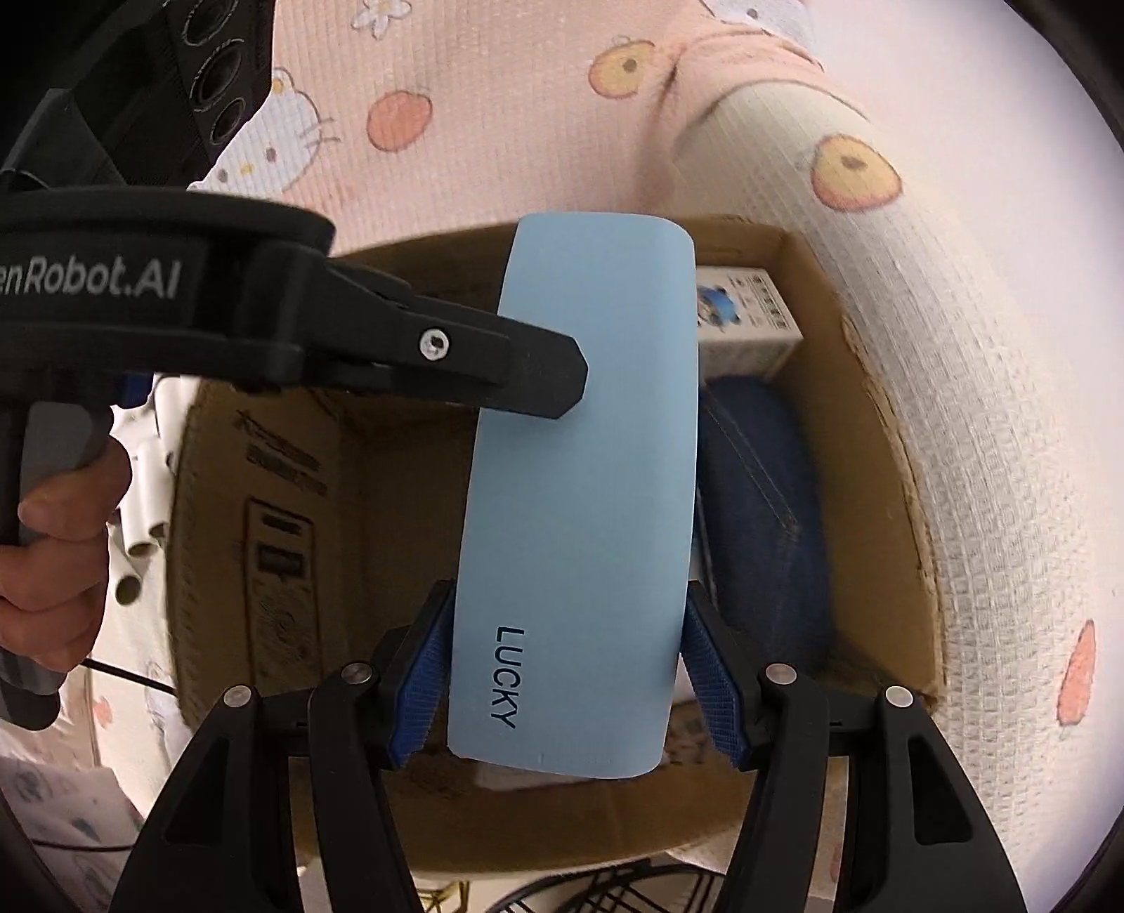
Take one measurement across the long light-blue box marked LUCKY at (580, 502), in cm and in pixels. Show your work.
True span ≈ 5.7 cm
Endpoints: (468, 492), (692, 512)
Span in pixels = √((692 - 468)² + (512 - 492)²) = 225 px
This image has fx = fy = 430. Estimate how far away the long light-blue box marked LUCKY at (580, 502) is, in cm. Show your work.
Depth = focal length · true span / span in pixels = 430 · 5.7 / 225 = 10.9 cm
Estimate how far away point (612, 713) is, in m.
0.097
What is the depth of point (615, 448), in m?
0.105
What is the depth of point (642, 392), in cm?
10.7
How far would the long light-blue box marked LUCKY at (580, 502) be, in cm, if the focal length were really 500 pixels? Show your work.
Depth = focal length · true span / span in pixels = 500 · 5.7 / 225 = 12.7 cm
